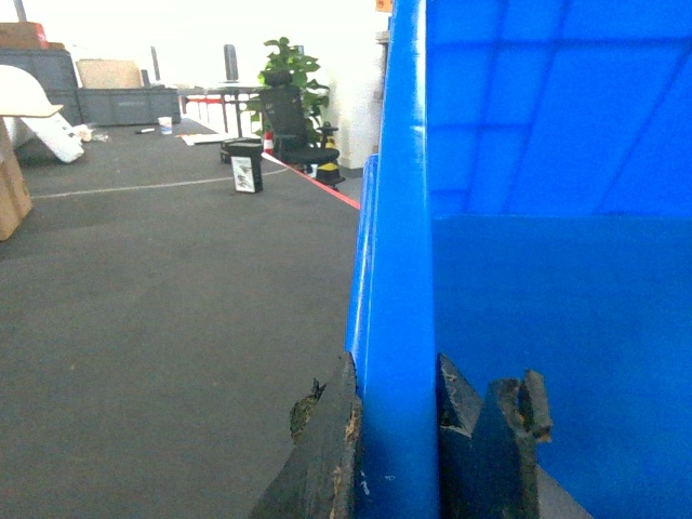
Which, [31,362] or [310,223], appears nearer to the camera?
[31,362]

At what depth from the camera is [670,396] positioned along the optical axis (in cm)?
24.2

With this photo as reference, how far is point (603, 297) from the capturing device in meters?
0.275

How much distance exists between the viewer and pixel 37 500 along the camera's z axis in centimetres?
36.7

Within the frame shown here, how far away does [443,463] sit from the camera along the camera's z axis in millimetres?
84

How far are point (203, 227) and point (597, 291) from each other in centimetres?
92.2

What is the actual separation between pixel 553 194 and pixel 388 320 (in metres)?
0.241

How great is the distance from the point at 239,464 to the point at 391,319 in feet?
1.200

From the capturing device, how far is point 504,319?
10.57 inches

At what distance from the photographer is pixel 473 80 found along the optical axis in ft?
0.757

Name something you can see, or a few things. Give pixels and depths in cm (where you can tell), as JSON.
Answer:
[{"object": "black bin", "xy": [245, 169], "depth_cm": 131.2}, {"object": "office chair", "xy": [287, 119]}, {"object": "plant", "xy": [287, 60]}, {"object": "cardboard carton", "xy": [12, 189], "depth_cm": 102.9}]

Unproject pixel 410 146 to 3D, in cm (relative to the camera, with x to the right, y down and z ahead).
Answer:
(1.6, -3.8, 13.3)

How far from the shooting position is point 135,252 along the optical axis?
895 mm

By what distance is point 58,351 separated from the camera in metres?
0.563

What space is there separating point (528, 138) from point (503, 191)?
4.1 cm

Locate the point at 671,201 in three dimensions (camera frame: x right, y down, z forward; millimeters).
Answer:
(206, -45, 289)

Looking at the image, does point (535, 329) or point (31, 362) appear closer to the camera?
point (535, 329)

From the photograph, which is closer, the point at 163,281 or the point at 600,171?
the point at 600,171
